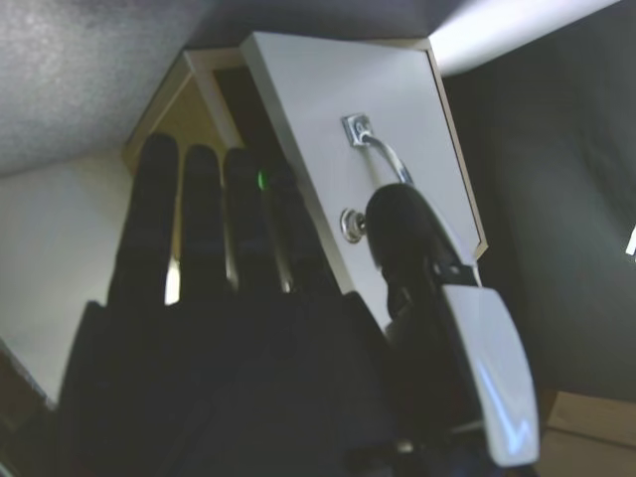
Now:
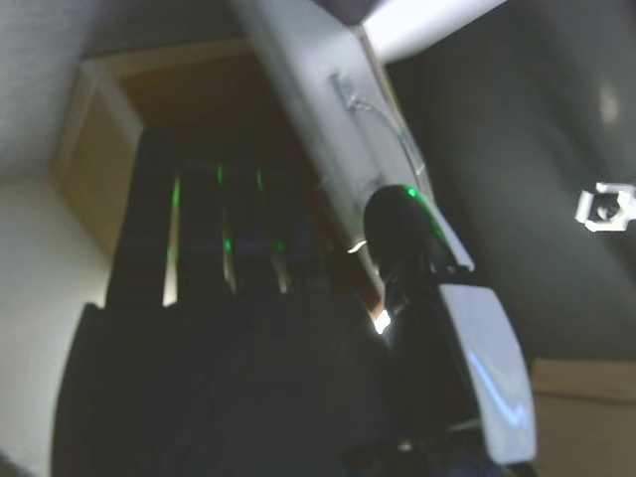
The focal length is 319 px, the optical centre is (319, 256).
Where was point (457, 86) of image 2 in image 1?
[512, 104]
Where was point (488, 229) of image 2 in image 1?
[527, 251]
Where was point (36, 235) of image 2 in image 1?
[103, 207]
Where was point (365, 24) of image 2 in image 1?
[431, 38]
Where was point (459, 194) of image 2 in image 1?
[501, 213]
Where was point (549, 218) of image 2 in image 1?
[593, 247]
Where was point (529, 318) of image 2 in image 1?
[559, 348]
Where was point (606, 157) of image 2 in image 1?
out of view
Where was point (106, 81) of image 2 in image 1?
[202, 72]
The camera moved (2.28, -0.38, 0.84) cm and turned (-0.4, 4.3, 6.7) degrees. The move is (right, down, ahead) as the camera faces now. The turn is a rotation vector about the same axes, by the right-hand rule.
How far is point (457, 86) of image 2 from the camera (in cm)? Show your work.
Same point in image 1: (512, 104)
Lens distortion: too large to triangulate
Depth by eye ≈ 74.7 cm
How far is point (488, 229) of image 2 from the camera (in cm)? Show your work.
Same point in image 1: (527, 251)
Lens distortion: small
Corrected for the turn = (527, 251) rotated by (0.4, -4.3, -6.7) degrees = (493, 227)
Disparity in x = 493 - 488 = 5 px, too small to triangulate
Depth by eye ≈ 88.2 cm
